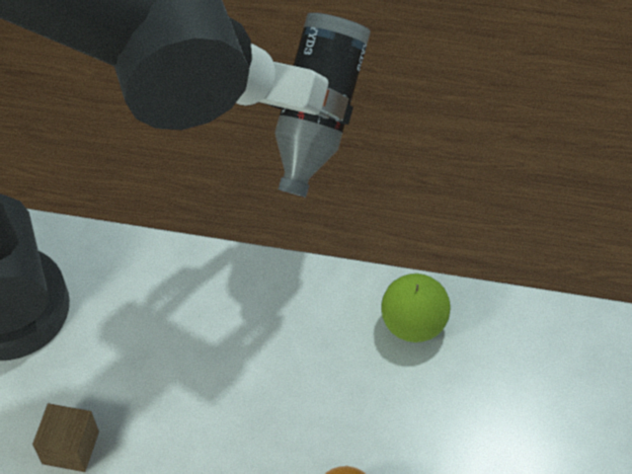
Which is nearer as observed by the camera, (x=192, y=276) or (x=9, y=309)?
(x=9, y=309)

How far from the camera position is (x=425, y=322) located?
1313mm

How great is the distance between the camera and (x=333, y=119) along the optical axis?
4.152ft

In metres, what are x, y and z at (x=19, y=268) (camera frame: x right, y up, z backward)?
(-0.303, -0.032, -1.273)

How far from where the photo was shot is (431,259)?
2193 mm

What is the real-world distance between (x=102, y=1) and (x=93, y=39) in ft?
0.10

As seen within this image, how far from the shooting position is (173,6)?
3.219 feet

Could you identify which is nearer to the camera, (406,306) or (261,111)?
(406,306)

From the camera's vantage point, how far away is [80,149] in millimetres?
2361

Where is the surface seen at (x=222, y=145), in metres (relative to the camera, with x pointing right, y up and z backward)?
(-0.177, 0.173, -2.357)

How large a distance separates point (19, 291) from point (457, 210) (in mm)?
1124

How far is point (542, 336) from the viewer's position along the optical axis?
1362mm

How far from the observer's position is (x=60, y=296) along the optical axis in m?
1.37

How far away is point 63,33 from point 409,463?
0.58m

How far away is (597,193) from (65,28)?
1.48 meters

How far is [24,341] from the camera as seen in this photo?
1340 mm

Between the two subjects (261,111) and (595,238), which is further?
(261,111)

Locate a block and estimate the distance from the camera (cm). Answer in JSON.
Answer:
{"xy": [65, 437], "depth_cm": 125.4}
